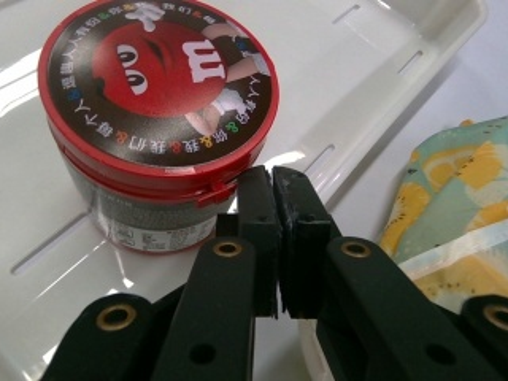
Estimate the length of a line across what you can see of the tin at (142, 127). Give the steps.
Physical size: about 5.1 cm
Edges: (50, 127), (270, 127)
Apparent size = 270 - 50 = 220 px
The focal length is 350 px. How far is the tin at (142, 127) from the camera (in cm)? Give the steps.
Depth = focal length * physical size / apparent size = 350 * 5.1 / 220 = 8.1 cm
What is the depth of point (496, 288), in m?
0.109
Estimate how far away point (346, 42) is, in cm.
22.8
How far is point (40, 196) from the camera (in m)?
0.150
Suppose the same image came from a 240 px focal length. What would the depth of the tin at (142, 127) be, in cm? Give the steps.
Depth = focal length * physical size / apparent size = 240 * 5.1 / 220 = 5.6 cm
